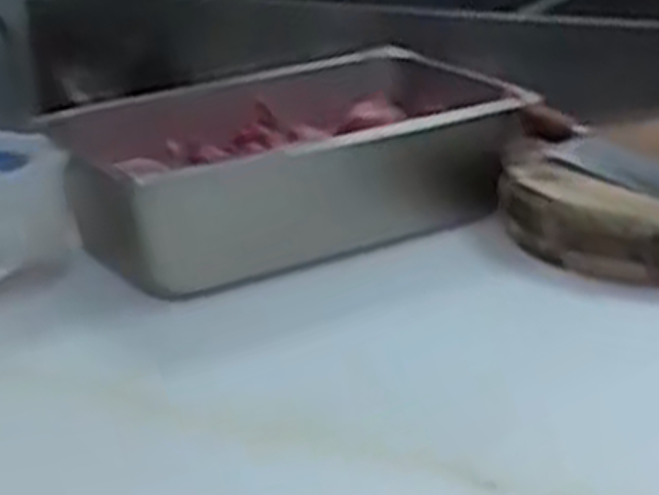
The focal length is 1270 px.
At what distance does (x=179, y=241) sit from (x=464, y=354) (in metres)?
0.38

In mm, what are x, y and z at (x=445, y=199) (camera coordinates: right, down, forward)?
(134, -55, 1477)

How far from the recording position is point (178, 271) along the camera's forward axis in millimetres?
1399

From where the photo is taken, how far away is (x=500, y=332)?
3.885 ft

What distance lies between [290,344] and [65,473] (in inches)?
9.07

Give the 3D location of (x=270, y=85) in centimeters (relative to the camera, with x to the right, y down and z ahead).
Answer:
(-7.9, -21.8, 173.3)

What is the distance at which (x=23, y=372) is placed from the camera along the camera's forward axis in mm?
1160

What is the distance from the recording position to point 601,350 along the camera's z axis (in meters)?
1.16

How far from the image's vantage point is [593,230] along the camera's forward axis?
130.3 centimetres

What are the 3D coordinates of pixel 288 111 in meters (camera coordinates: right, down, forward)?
(-0.056, -0.188, 1.772)

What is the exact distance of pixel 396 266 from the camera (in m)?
1.37

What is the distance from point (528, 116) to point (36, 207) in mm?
558

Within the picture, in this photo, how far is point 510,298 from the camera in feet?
4.11

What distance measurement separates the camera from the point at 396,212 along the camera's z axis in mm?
1409

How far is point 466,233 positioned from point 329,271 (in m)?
0.17

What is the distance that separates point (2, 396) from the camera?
3.746ft

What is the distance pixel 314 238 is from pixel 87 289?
25.2cm

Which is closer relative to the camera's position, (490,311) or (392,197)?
(490,311)

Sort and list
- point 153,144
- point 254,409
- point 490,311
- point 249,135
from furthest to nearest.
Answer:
1. point 249,135
2. point 153,144
3. point 490,311
4. point 254,409

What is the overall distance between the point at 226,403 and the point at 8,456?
19.9cm

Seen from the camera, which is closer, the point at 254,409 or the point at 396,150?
the point at 254,409

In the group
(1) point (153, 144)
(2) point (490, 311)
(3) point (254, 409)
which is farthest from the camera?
(1) point (153, 144)

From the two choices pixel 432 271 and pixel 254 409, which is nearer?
pixel 254 409
